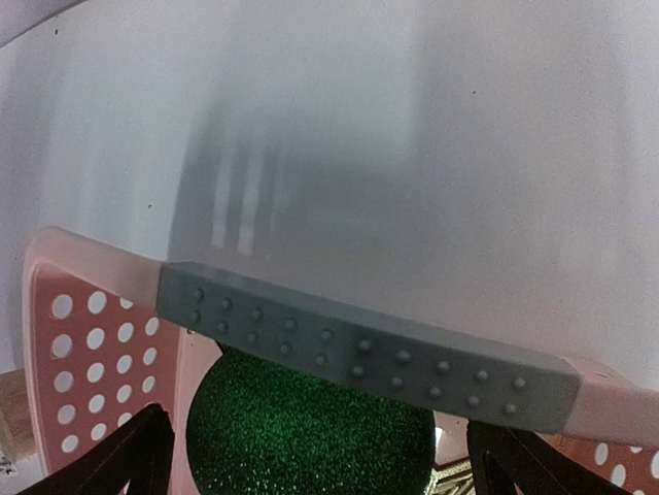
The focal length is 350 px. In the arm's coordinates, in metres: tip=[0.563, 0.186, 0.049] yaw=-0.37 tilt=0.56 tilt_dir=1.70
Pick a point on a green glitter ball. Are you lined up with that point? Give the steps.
Green glitter ball: pixel (310, 434)
Spot straight below the gripper: (320, 429)
Offset right in the picture ≈ 0.002 m
Offset up in the picture ≈ 0.007 m
Picture right, in the arm's axes = (cos(yaw), sin(yaw)) = (cos(-0.37), sin(-0.37)) = (0.932, -0.362)
Picture up, in the arm's axes = (-sin(yaw), cos(yaw)) = (0.362, 0.932)
Move = offset right × picture right + offset up × picture up = 0.002 × (0.932, -0.362) + 0.007 × (0.362, 0.932) = (0.004, 0.006) m
Target = tip + move = (0.563, 0.186) + (0.004, 0.006) = (0.567, 0.192) m
Length of the move = √(0.004² + 0.006²) = 0.007 m
Lined up (within 0.02 m)? 0.007 < 0.02, so yes
